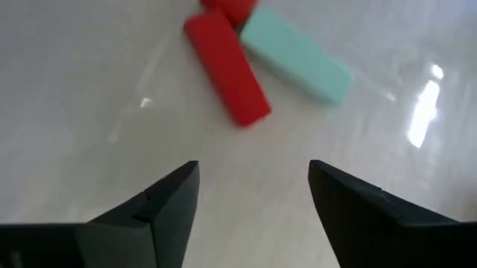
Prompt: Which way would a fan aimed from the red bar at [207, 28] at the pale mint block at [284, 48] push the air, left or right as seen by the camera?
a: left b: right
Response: b

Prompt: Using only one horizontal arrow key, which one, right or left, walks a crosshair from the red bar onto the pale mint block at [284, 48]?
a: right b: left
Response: a

